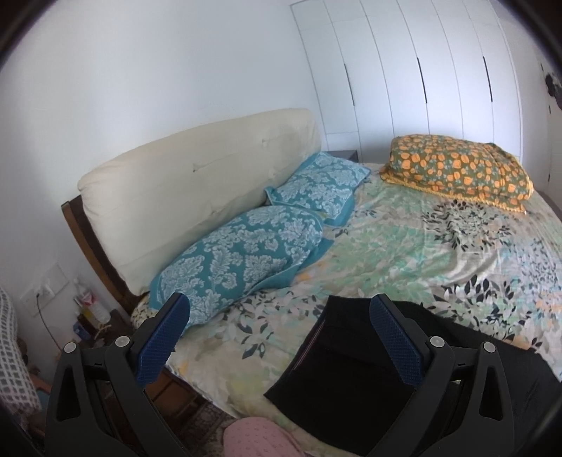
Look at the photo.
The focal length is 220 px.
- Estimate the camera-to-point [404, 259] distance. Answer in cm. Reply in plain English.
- Estimated at 65.9cm.
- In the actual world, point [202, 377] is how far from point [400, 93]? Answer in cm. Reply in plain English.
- Somewhere around 253.0cm.
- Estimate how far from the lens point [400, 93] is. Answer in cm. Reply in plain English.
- About 158.2cm.
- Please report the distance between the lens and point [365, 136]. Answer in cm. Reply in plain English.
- Roughly 205.5cm.
